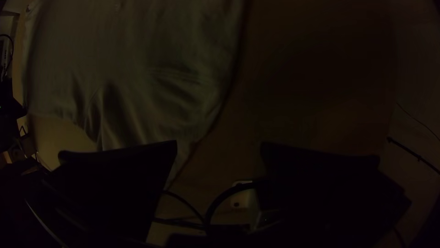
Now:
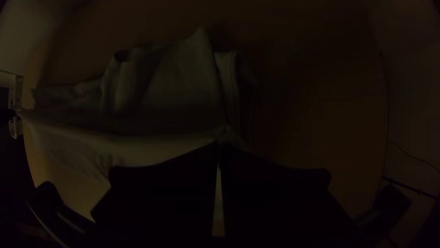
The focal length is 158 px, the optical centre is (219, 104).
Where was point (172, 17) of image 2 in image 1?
out of view
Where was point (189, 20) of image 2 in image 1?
out of view
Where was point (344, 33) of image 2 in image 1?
out of view
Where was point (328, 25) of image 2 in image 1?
out of view
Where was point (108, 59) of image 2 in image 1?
out of view
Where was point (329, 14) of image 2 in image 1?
out of view
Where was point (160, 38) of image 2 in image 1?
out of view
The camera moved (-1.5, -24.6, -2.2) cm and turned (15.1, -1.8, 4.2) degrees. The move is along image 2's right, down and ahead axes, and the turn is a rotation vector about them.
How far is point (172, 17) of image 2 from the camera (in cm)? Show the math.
Same point in image 1: out of view, so can't triangulate
Depth by eye ≈ 19.4 cm
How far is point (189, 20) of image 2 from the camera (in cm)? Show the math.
Same point in image 1: out of view, so can't triangulate
Depth by eye ≈ 19.2 cm
